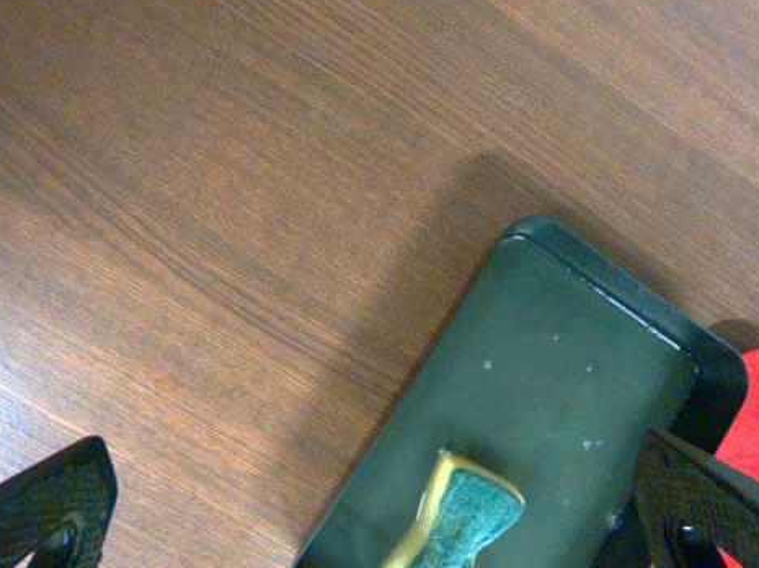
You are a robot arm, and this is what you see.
Question: Compared with panning right, does panning the camera left carry more or less chance of the green tray seen at (x=570, y=364) blocking the middle of the view?
Answer: less

Question: If the goal is to get the green tray seen at (x=570, y=364) farther from the photo's vertical midline, should I tap its left or right side?
Answer: left

